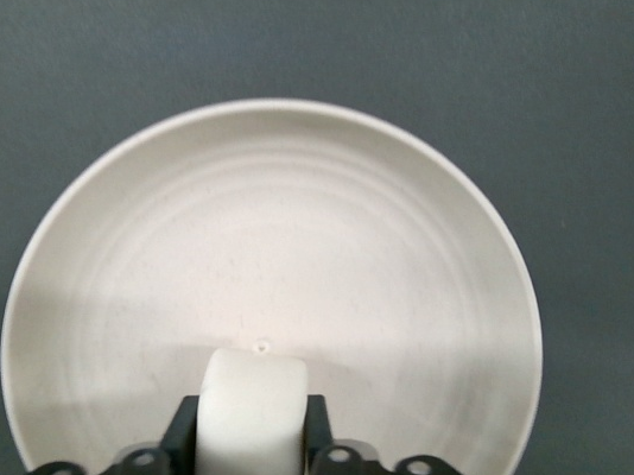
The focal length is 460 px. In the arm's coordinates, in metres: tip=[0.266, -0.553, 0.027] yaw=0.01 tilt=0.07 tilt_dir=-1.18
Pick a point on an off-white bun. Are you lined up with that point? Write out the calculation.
Off-white bun: pixel (251, 454)
Where the gripper would land: (255, 441)
Error right in the image ~ 0.000 m
Error up in the image ~ 0.014 m, after correcting for the viewing angle (in raw pixels, the point is below the landing spot)
Image right, in the arm's axes = (cos(yaw), sin(yaw)) = (cos(0.01), sin(0.01)) = (1.000, 0.010)
Image up, in the arm's axes = (-sin(yaw), cos(yaw)) = (-0.010, 1.000)
Move = error right * image right + error up * image up = 0.000 * (1.000, 0.010) + 0.014 * (-0.010, 1.000) = (0.000, 0.014) m
New position = tip + move = (0.266, -0.553) + (0.000, 0.014) = (0.266, -0.539) m
Distance to move = sqrt(0.000**2 + 0.014**2) = 0.014 m
Lined up (within 0.02 m)? 0.014 < 0.02, so yes
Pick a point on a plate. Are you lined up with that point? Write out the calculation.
Plate: pixel (270, 240)
Where the gripper would land: (255, 441)
Error right in the image ~ 0.007 m
Error up in the image ~ 0.069 m
Image right, in the arm's axes = (cos(yaw), sin(yaw)) = (cos(0.01), sin(0.01)) = (1.000, 0.010)
Image up, in the arm's axes = (-sin(yaw), cos(yaw)) = (-0.010, 1.000)
Move = error right * image right + error up * image up = 0.007 * (1.000, 0.010) + 0.069 * (-0.010, 1.000) = (0.006, 0.069) m
New position = tip + move = (0.266, -0.553) + (0.006, 0.069) = (0.272, -0.484) m
Distance to move = sqrt(0.006**2 + 0.069**2) = 0.069 m
Lined up (within 0.02 m)? 0.069 >= 0.02, so no
